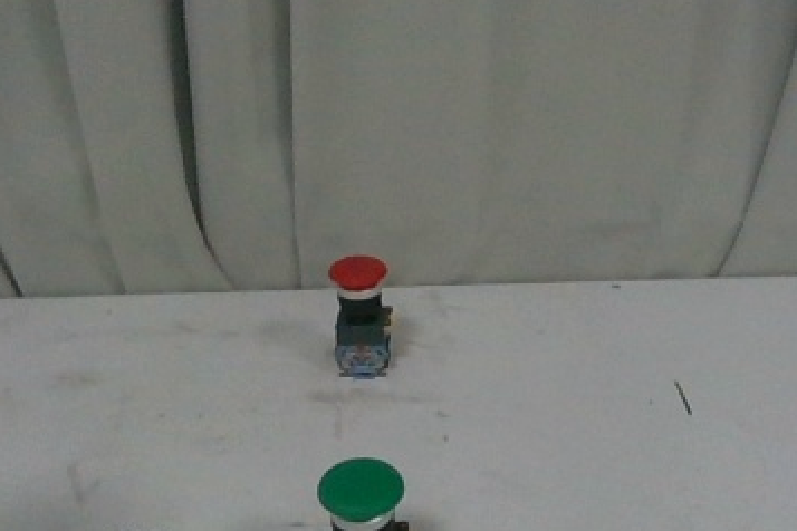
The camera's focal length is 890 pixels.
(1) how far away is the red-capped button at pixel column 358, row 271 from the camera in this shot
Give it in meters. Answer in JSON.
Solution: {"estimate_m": 0.573}
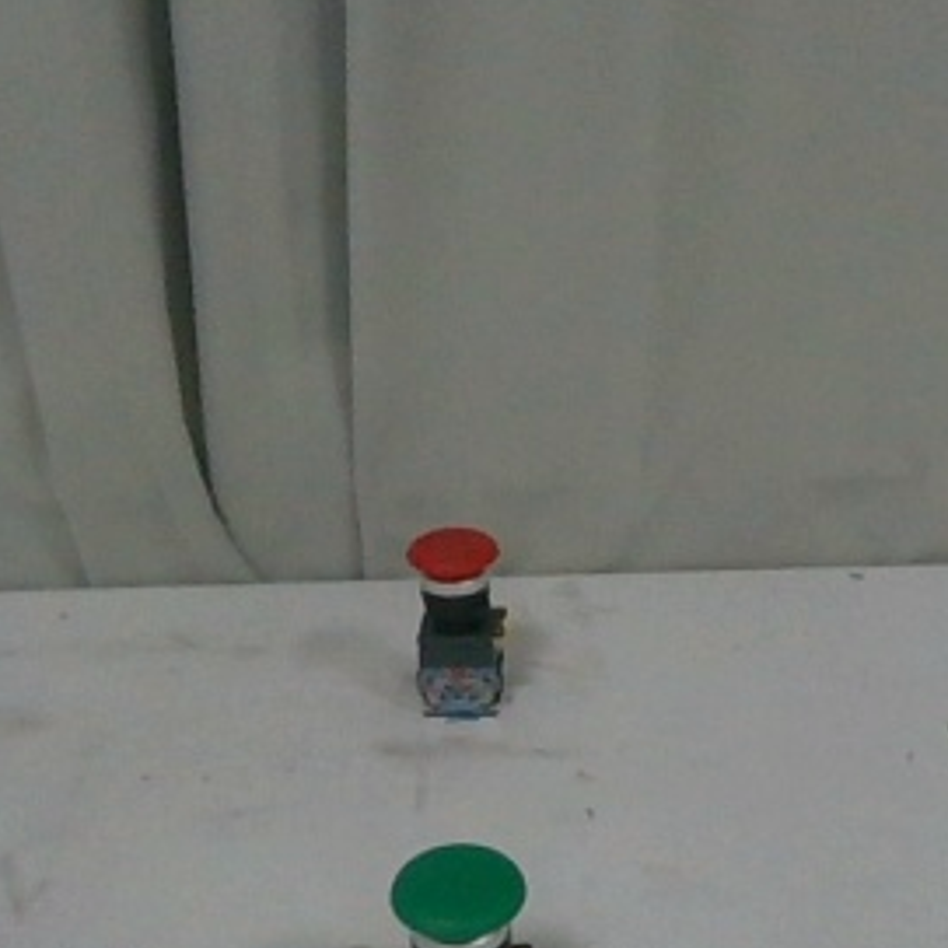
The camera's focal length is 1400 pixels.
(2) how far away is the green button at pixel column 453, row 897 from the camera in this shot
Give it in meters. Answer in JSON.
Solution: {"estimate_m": 0.387}
